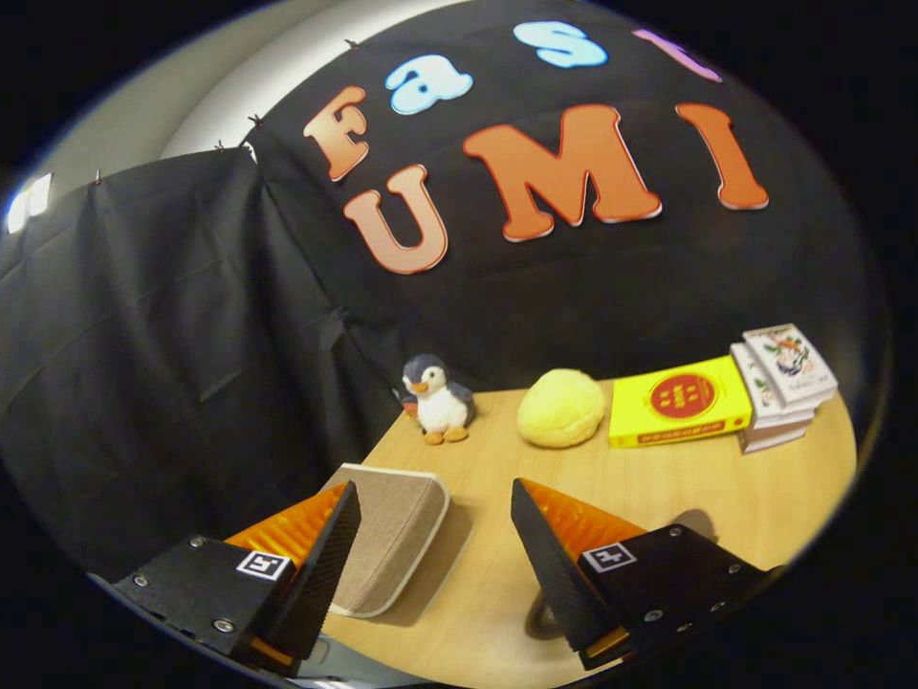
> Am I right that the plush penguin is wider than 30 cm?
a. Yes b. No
b
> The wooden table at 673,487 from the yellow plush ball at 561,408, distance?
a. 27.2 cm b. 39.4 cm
a
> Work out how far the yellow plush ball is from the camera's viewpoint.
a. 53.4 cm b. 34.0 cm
a
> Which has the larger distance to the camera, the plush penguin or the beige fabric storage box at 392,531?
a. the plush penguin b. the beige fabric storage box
a
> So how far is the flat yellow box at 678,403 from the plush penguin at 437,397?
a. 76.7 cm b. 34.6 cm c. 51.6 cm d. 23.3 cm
c
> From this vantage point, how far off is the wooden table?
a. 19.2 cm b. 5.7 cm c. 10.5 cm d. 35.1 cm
d
